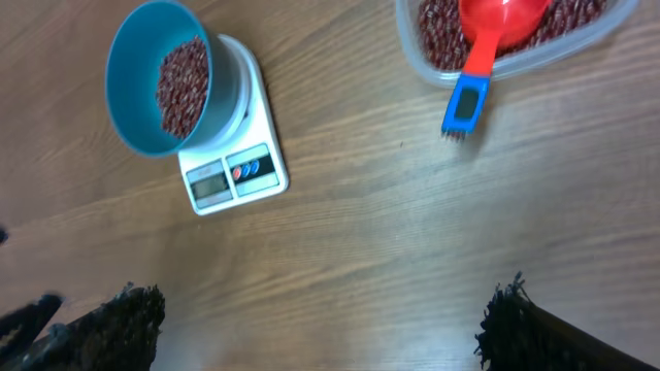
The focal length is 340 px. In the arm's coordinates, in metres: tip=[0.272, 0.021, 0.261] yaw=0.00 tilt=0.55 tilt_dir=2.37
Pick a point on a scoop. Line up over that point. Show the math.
Scoop: at (498, 21)
Going straight down, the gripper lands at: (434, 206)
Error right in the picture ≈ 0.051 m
Error up in the picture ≈ 0.153 m
Picture right, in the arm's axes = (cos(yaw), sin(yaw)) = (cos(0.00), sin(0.00)) = (1.000, 0.000)
Picture up, in the arm's axes = (-sin(yaw), cos(yaw)) = (0.000, 1.000)
Move = error right · picture right + error up · picture up = 0.051 · (1.000, 0.000) + 0.153 · (0.000, 1.000) = (0.051, 0.153) m
New position = tip + move = (0.272, 0.021) + (0.051, 0.153) = (0.323, 0.174) m
Distance to move = √(0.051² + 0.153²) = 0.161 m
Lined up before moving (within 0.02 m)? 0.161 ≥ 0.02, so no
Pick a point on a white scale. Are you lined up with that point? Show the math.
White scale: at (232, 168)
Going straight down, the gripper lands at: (434, 206)
Error right in the picture ≈ -0.246 m
Error up in the picture ≈ 0.036 m
Picture right, in the arm's axes = (cos(yaw), sin(yaw)) = (cos(0.00), sin(0.00)) = (1.000, 0.000)
Picture up, in the arm's axes = (-sin(yaw), cos(yaw)) = (0.000, 1.000)
Move = error right · picture right + error up · picture up = -0.246 · (1.000, 0.000) + 0.036 · (0.000, 1.000) = (-0.246, 0.036) m
New position = tip + move = (0.272, 0.021) + (-0.246, 0.036) = (0.026, 0.057) m
Distance to move = √((-0.246)² + 0.036²) = 0.249 m
Lined up (within 0.02 m)? 0.249 ≥ 0.02, so no
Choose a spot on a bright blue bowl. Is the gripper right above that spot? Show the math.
Bright blue bowl: at (161, 25)
Going straight down, the gripper lands at: (434, 206)
Error right in the picture ≈ -0.304 m
Error up in the picture ≈ 0.203 m
Picture right, in the arm's axes = (cos(yaw), sin(yaw)) = (cos(0.00), sin(0.00)) = (1.000, 0.000)
Picture up, in the arm's axes = (-sin(yaw), cos(yaw)) = (0.000, 1.000)
Move = error right · picture right + error up · picture up = -0.304 · (1.000, 0.000) + 0.203 · (0.000, 1.000) = (-0.304, 0.203) m
New position = tip + move = (0.272, 0.021) + (-0.304, 0.203) = (-0.032, 0.224) m
Distance to move = √((-0.304)² + 0.203²) = 0.366 m
Lined up (within 0.02 m)? 0.366 ≥ 0.02, so no
